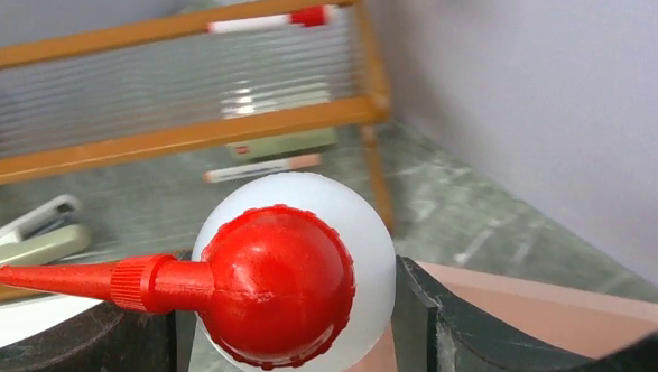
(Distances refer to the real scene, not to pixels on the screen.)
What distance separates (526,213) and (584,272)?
7.6 cm

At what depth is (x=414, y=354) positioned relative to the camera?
115mm

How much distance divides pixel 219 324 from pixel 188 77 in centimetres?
40.9

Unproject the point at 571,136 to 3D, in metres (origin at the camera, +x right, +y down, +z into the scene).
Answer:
(0.199, -0.041, 0.406)

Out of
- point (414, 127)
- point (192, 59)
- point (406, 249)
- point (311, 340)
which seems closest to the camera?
point (311, 340)

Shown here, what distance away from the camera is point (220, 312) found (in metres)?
0.082

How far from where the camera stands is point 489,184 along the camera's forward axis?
0.511 m

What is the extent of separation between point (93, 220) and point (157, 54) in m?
0.202

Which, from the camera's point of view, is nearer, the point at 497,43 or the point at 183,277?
the point at 183,277

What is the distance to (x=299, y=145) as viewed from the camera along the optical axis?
0.515 m

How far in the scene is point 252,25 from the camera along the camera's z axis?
0.419 m

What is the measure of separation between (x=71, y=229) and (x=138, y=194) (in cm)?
8.4

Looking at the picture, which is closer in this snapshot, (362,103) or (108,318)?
(108,318)

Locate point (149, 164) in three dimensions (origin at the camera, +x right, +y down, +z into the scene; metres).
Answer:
(-0.206, -0.025, 0.554)

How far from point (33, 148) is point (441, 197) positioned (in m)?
0.379

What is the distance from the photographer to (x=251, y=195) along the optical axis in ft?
0.421

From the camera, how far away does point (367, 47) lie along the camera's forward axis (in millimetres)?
385

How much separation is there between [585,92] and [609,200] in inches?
4.37

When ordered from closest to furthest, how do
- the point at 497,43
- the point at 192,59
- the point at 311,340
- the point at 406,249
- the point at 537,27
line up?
the point at 311,340
the point at 537,27
the point at 497,43
the point at 192,59
the point at 406,249

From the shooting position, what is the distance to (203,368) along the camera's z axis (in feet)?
1.444

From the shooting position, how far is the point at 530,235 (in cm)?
48.0

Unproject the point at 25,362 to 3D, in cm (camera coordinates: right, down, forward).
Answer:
(-4.4, 2.6, 6.8)

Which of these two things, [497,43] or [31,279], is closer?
[31,279]
